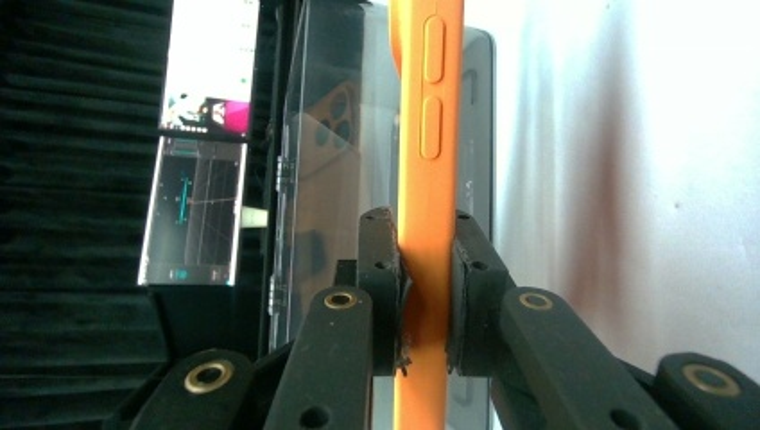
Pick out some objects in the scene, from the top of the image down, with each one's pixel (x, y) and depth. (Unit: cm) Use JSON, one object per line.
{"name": "computer monitor", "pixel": [210, 60], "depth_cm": 158.4}
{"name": "computer monitor", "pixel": [192, 230], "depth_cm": 150.1}

